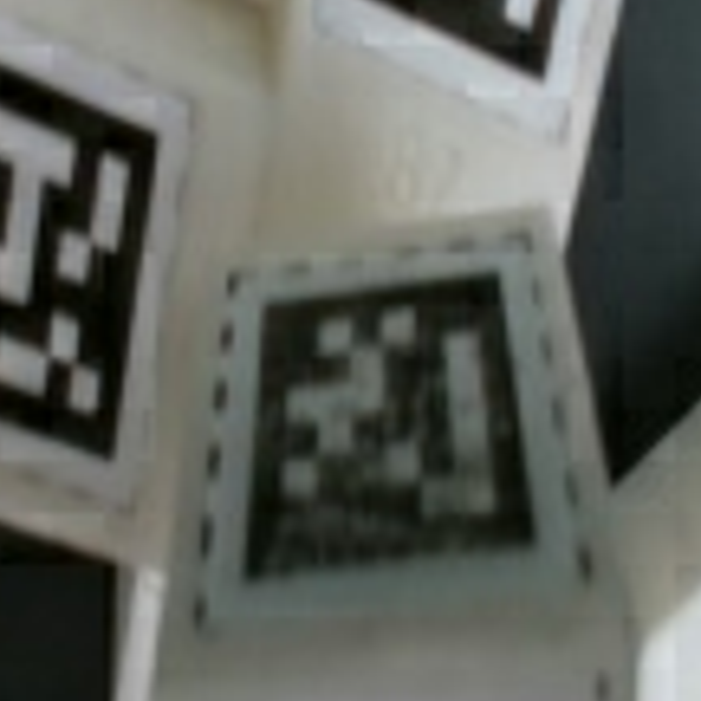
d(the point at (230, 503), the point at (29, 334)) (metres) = 0.035
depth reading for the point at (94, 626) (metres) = 0.220
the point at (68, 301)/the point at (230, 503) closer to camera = point at (230, 503)
